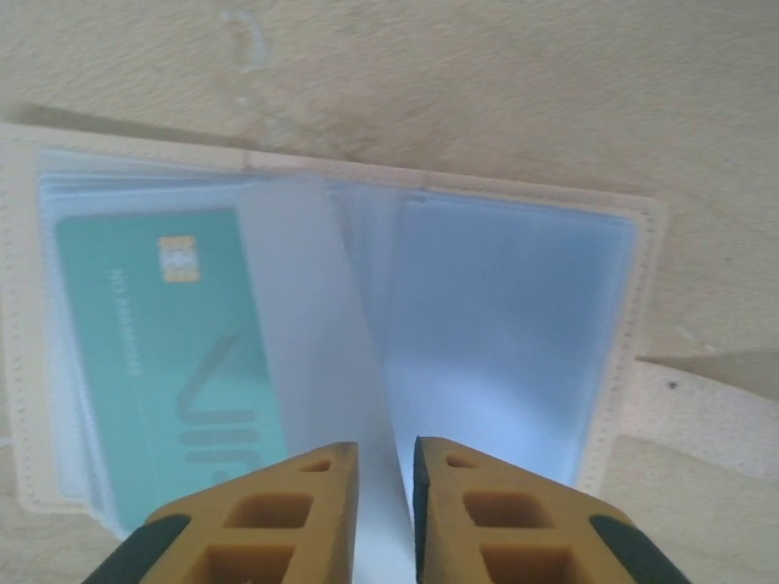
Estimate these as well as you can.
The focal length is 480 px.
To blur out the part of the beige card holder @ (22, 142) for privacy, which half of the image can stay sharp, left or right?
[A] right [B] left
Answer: [A] right
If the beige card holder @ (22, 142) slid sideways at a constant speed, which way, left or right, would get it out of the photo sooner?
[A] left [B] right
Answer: [A] left
